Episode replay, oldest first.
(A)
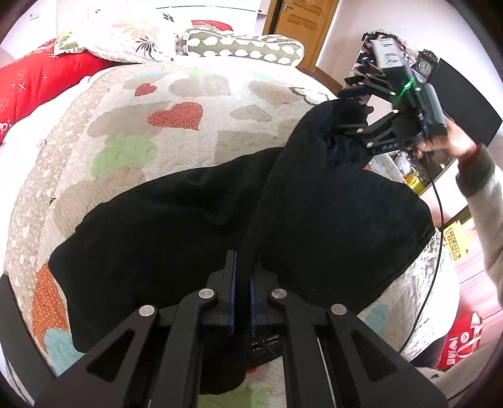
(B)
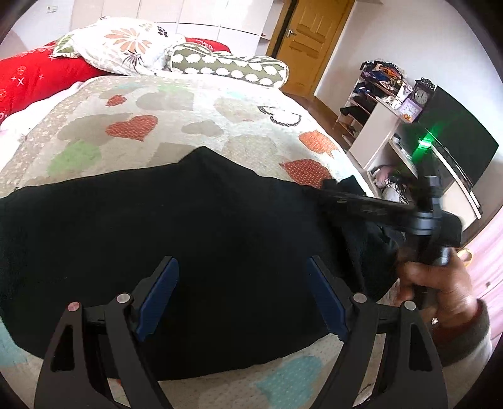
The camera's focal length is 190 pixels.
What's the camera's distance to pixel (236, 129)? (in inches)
12.8 inches.
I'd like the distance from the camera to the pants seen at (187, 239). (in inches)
6.2 inches.
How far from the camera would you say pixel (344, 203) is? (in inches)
7.4 inches.
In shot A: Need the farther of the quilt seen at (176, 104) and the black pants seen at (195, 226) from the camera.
The quilt.
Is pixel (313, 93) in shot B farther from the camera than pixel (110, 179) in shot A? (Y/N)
Y.
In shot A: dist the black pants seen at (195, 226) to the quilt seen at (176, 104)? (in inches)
10.0 inches.
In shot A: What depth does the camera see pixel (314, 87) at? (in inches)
17.8 inches.
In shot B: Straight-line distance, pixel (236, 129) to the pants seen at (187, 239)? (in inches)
9.3 inches.
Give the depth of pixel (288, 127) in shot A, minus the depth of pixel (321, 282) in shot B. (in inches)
8.2 inches.
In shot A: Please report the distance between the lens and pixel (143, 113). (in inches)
10.5 inches.
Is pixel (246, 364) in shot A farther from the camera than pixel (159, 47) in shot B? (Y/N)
N.
